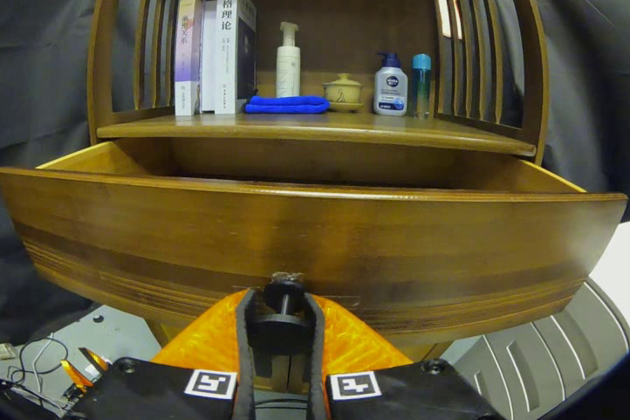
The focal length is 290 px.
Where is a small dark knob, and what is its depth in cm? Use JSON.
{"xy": [284, 287], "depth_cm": 13.9}
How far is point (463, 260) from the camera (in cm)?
13.5
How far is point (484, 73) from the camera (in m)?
0.338
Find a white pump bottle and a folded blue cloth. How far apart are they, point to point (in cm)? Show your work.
White pump bottle: pixel (289, 63), depth: about 46.7 cm
Folded blue cloth: pixel (286, 106), depth: about 43.9 cm
Difference in the image plane: about 10.4 cm
Depth difference = 46.7 - 43.9 = 2.8 cm
Straight-line distance = sqrt(difference in the image plane^2 + depth difference^2) = sqrt(10.4^2 + 2.8^2) = 10.8 cm
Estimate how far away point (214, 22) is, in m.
0.397
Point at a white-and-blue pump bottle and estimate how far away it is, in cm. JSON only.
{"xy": [392, 87], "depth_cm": 47.3}
